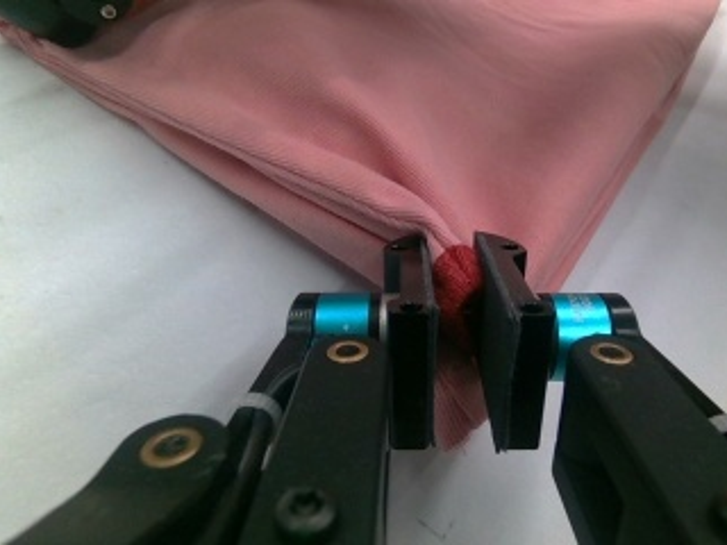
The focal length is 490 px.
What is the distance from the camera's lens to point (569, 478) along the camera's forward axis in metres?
0.07

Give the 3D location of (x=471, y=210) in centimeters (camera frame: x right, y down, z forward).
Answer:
(2.7, -1.5, 11.9)

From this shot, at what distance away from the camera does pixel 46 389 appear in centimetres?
9.1

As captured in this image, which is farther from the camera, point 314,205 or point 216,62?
point 216,62

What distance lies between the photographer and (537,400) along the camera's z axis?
7.5 cm

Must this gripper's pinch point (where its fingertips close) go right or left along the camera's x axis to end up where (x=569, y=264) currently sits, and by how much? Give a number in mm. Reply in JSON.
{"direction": "right", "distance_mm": 36}

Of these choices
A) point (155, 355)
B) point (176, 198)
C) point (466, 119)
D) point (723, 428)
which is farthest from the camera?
point (466, 119)

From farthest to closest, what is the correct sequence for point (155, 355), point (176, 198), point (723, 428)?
point (176, 198) → point (155, 355) → point (723, 428)

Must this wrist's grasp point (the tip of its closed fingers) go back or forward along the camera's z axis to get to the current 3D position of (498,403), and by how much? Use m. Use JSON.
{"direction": "back", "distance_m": 0.031}

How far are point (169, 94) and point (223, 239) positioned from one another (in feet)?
0.12

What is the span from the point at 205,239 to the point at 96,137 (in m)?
0.04

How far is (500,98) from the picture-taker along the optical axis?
6.30 inches

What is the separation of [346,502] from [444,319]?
51 millimetres

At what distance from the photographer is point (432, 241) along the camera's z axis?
9.8 centimetres

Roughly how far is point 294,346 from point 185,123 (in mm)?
61

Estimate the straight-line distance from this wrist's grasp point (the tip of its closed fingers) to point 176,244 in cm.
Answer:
6.3

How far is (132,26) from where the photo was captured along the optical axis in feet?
0.43

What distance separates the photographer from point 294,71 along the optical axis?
0.12 metres

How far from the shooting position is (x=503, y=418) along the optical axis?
0.08 meters

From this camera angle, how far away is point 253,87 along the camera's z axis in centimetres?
12.1

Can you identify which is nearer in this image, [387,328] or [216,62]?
[387,328]

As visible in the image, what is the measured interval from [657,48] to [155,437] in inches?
8.95

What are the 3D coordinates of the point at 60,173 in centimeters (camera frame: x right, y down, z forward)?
(-6.9, -2.3, 11.8)

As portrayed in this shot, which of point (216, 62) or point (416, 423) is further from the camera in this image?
point (216, 62)

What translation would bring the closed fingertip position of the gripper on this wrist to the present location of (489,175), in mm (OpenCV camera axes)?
(14, -33, 21)

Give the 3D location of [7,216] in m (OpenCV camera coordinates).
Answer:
(-0.074, -0.012, 0.109)

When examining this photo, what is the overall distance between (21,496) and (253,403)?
1.77 inches
